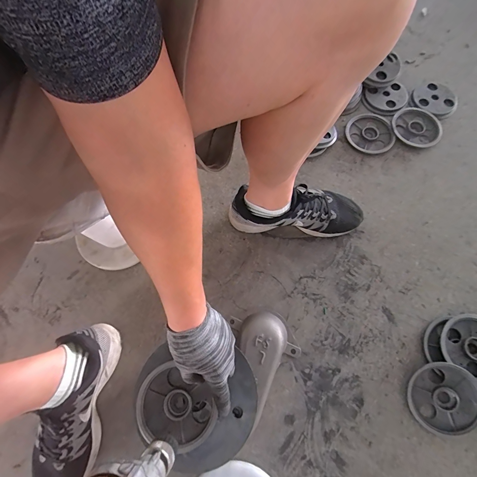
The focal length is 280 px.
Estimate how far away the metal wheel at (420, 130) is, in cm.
71.9
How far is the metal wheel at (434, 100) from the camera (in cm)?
74.5
